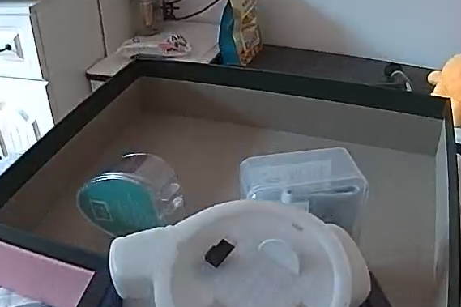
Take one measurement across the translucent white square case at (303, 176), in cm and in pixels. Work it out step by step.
Real size ≈ 6.2 cm
Opposite edges: (248, 157), (366, 198)
Size in pixels = √((366 − 248)² + (198 − 157)²) = 125 px
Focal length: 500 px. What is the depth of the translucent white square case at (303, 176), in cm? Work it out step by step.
Distance from the camera = focal length × real size / size in pixels = 500 × 6.2 / 125 = 24.8 cm
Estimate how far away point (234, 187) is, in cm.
37.1
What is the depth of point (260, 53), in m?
1.43
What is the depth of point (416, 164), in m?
0.39
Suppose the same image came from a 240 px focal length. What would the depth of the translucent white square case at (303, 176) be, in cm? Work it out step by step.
Distance from the camera = focal length × real size / size in pixels = 240 × 6.2 / 125 = 11.9 cm
